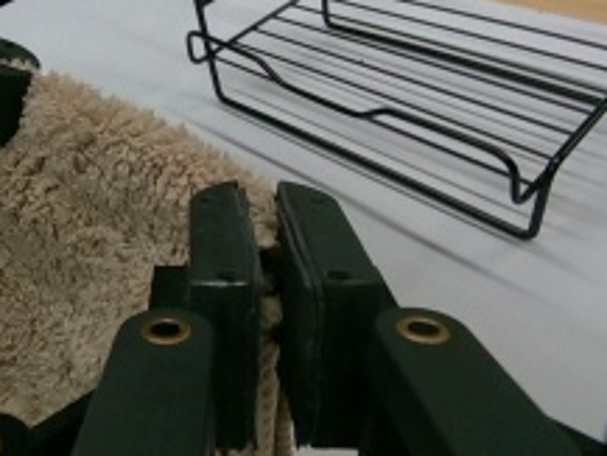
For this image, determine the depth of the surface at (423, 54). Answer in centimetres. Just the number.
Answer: 38.5
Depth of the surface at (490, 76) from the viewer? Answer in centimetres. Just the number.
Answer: 36.4
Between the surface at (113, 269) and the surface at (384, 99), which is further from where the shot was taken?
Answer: surface at (384, 99)
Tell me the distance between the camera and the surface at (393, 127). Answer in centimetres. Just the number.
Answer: 33.8
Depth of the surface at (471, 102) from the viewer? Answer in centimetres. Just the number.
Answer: 34.9
